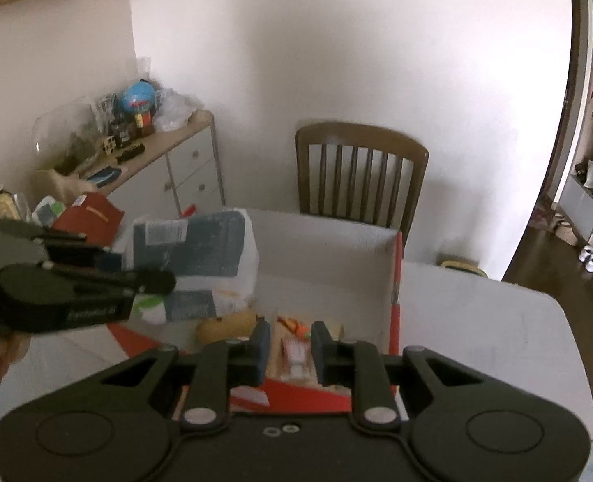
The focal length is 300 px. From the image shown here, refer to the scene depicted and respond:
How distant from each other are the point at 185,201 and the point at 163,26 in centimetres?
72.3

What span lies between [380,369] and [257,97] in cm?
110.5

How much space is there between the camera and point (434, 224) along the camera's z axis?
44.49 inches

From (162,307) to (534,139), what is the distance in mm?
1189

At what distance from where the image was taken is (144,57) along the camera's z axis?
984mm

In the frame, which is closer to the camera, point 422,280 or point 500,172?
point 422,280

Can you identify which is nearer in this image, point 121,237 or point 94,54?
point 121,237

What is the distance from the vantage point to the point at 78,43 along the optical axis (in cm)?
68.5

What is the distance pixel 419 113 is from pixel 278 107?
491 millimetres

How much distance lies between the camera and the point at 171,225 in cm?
21.6

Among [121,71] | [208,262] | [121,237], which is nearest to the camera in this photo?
[208,262]

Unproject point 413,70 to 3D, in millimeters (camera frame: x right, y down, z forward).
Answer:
(373, -549, 822)

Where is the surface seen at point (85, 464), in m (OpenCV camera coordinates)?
(-0.037, 0.038, 0.033)

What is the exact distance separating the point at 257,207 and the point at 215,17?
807 millimetres

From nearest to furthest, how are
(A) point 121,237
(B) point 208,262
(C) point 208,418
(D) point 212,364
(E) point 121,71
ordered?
(C) point 208,418 → (D) point 212,364 → (B) point 208,262 → (A) point 121,237 → (E) point 121,71

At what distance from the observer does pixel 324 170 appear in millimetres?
1098

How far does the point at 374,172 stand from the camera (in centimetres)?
105.2

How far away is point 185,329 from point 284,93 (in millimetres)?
894

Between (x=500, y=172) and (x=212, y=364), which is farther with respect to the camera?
(x=500, y=172)

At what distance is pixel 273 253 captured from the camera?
1.382 feet

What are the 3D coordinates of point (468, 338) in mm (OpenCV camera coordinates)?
(230, 126, 347)

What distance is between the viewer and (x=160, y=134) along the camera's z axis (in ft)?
3.241

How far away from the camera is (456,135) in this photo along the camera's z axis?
90.4cm
